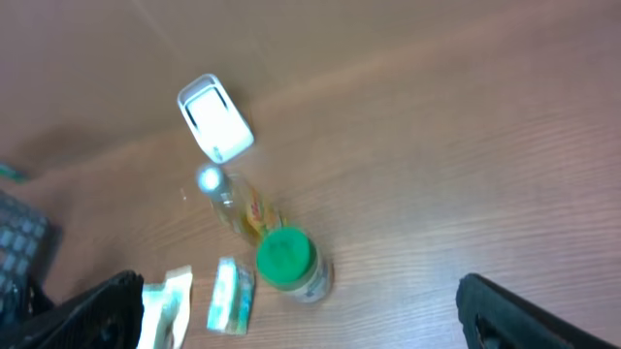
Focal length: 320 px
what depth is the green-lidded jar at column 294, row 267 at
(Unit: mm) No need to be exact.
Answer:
331 mm
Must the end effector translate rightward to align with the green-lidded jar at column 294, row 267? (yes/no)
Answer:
No
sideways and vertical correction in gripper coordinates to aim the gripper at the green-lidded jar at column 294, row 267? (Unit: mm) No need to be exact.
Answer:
Left: 15 mm and down: 156 mm
